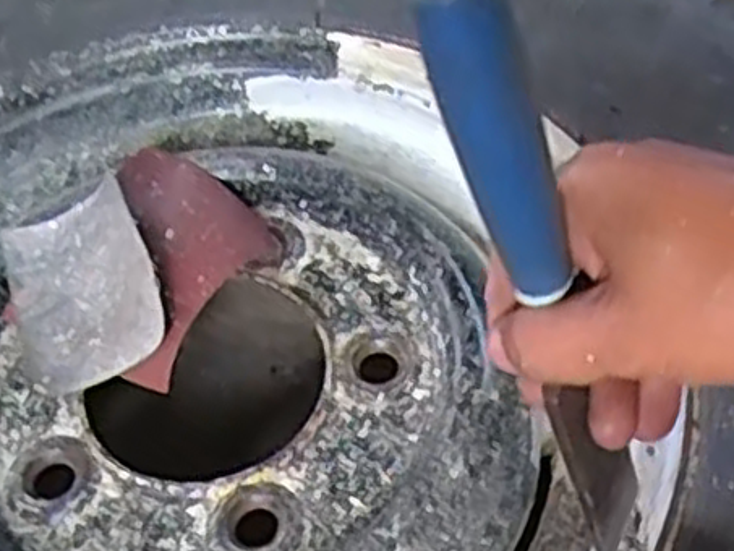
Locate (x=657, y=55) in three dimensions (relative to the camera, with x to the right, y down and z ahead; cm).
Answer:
(14.8, -11.2, 54.6)

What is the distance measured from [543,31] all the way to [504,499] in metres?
0.25

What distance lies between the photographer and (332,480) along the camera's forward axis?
1.571 ft

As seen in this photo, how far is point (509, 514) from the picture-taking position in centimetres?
47.1

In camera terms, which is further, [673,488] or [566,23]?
[566,23]

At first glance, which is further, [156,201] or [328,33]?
[328,33]

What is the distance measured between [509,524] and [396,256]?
15.0 cm

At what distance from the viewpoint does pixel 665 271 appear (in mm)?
281

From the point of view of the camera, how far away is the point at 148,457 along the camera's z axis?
0.66m

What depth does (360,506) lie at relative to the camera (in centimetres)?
47.0

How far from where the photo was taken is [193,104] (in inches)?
25.08

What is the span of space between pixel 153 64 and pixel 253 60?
58mm

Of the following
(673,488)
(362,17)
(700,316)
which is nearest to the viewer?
(700,316)

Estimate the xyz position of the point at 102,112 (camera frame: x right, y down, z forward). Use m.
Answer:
(-0.151, -0.093, 0.628)

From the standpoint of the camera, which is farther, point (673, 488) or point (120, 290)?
point (120, 290)

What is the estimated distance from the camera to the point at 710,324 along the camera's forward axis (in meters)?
0.28

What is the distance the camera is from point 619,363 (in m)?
0.30

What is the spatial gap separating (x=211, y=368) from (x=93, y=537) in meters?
0.23

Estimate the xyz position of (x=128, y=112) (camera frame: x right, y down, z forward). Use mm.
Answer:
(-137, -94, 632)

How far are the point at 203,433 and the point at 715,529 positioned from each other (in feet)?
1.17

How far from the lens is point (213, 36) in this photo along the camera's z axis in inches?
24.73

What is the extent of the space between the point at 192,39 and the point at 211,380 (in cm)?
21.3

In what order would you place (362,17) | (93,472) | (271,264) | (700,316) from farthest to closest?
(362,17) > (271,264) > (93,472) > (700,316)
